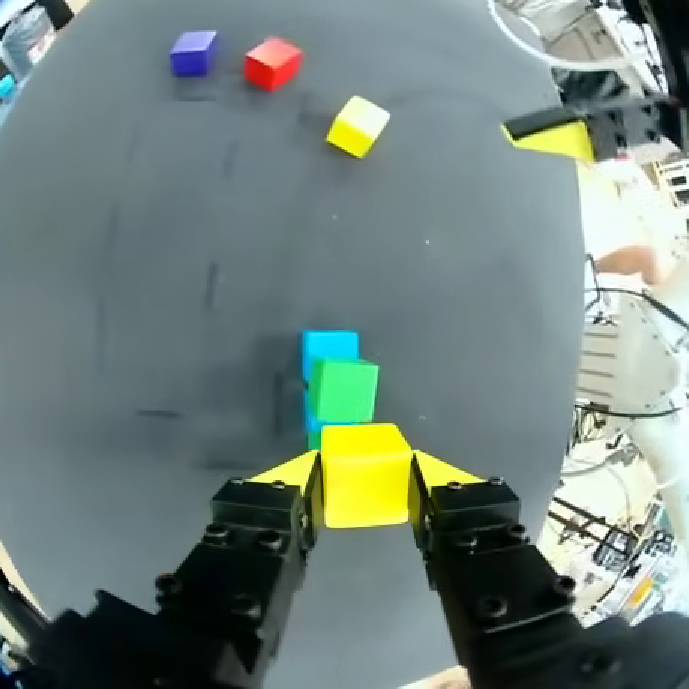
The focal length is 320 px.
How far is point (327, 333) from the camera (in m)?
0.184
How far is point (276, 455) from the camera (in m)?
0.204
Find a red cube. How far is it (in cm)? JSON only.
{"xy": [276, 69], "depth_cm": 15.9}
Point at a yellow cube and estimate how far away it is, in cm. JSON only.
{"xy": [356, 129], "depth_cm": 18.0}
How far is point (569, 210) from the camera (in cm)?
30.0
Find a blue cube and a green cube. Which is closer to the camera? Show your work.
Blue cube: pixel (318, 344), depth ≈ 18.1 cm
Green cube: pixel (342, 389), depth ≈ 15.7 cm
Depths: 15.7 < 18.1
Answer: green cube
